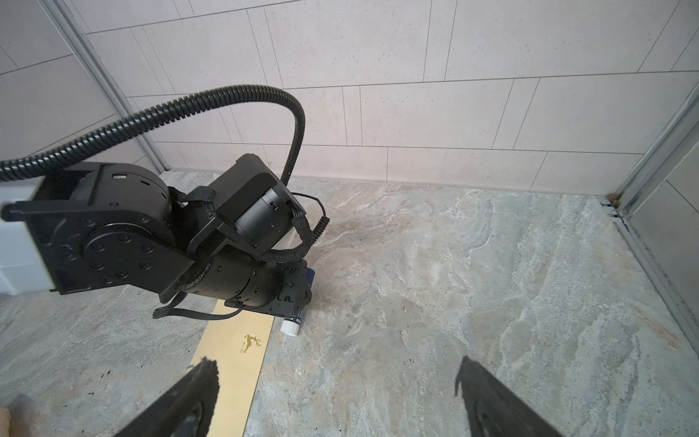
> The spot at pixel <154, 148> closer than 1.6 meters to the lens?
yes
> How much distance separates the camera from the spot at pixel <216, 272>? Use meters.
The spot at pixel <216, 272> sits about 0.210 meters away.
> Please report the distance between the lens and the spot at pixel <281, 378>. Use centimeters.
Roughly 33.3 centimeters from the viewpoint.
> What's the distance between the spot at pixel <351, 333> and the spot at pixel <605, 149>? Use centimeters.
I get 55.5 centimeters.
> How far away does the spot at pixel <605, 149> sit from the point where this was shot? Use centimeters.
That's 44.8 centimeters.
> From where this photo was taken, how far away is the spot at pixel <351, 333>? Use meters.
Roughly 0.362 meters from the viewpoint.
